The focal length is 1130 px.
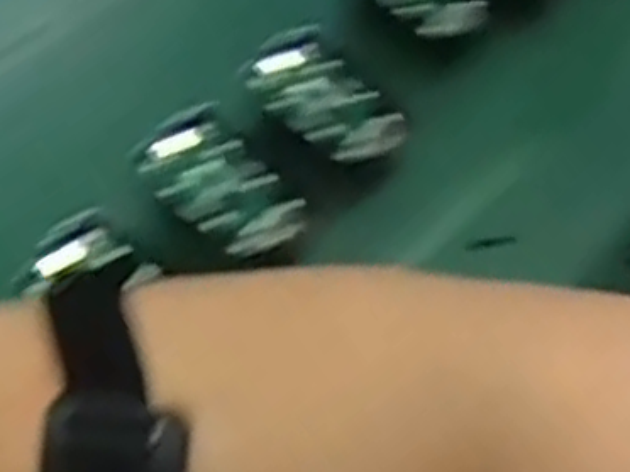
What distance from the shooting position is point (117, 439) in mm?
276

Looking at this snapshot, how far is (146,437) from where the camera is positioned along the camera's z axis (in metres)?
0.28

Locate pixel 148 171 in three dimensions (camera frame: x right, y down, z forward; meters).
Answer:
(-0.069, -0.027, 0.469)

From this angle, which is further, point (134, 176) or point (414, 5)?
point (414, 5)

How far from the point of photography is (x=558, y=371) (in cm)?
27.0

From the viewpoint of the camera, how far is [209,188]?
470mm

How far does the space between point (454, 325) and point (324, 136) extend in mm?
225

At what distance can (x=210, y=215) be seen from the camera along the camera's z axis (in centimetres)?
46.9

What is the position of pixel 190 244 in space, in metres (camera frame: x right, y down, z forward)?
(-0.051, 0.003, 0.465)

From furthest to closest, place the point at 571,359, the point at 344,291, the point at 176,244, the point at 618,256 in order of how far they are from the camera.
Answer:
the point at 618,256
the point at 176,244
the point at 344,291
the point at 571,359

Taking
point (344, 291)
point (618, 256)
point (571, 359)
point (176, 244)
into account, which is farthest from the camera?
point (618, 256)

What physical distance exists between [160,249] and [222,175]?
0.04 metres

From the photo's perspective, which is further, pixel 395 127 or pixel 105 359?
pixel 395 127

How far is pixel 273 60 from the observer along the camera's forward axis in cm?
50.2

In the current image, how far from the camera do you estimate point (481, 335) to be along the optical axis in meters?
0.28

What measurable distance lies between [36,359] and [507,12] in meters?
0.39

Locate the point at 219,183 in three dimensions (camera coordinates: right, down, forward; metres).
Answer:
(-0.040, -0.022, 0.479)

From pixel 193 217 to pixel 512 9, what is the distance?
229mm

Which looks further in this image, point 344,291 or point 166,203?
point 166,203

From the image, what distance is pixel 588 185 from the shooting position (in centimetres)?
89.5

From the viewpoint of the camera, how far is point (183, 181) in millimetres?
469

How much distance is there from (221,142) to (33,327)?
206mm
